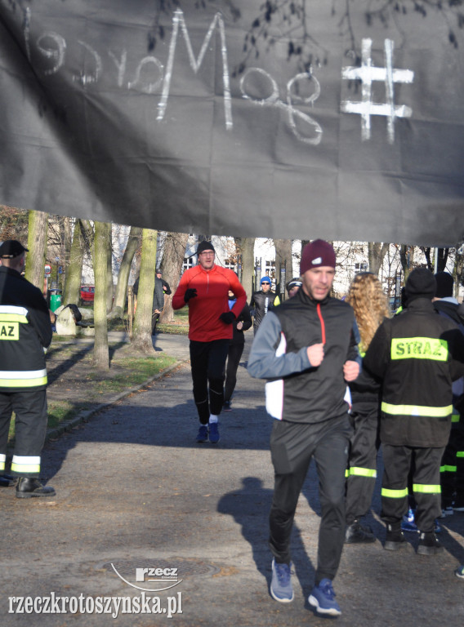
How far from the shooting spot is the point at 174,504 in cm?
730

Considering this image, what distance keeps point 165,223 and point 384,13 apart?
1.41 m

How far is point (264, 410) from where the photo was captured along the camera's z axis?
13570 millimetres

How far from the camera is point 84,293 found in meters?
65.2

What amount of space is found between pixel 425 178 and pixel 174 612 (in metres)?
2.64

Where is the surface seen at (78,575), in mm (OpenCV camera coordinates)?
(-931, 1584, 5371)

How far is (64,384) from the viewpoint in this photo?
1580cm

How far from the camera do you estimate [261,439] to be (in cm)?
1070

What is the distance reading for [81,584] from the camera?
5180mm

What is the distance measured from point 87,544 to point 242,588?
53.6 inches

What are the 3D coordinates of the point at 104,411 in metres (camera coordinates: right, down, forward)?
(-1.87, 1.44, 13.07)

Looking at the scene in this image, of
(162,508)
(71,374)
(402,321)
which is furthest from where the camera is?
(71,374)

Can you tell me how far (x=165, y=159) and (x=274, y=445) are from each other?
70.9 inches

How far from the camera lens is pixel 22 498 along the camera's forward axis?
742cm

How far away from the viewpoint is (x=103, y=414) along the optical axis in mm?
12711

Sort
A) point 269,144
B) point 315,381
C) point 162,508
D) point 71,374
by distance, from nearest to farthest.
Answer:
point 269,144
point 315,381
point 162,508
point 71,374

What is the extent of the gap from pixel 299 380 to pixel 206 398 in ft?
18.0

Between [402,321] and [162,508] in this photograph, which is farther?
[162,508]

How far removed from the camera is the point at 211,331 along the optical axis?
10172 mm

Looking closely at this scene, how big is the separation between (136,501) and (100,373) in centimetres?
1057

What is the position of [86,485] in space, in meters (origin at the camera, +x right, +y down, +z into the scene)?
(-1.31, 1.55, 7.99)

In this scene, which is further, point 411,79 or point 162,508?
point 162,508

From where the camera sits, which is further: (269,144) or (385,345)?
(385,345)
